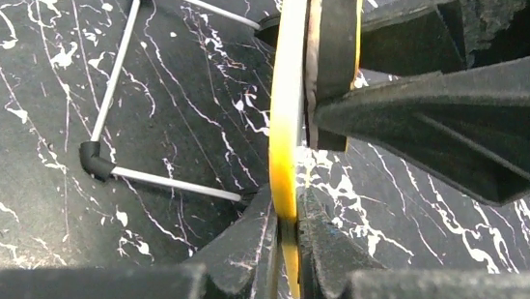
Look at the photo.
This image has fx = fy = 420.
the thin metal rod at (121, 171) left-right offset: Left: 104 mm.
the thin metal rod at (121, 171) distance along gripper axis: 69 mm.
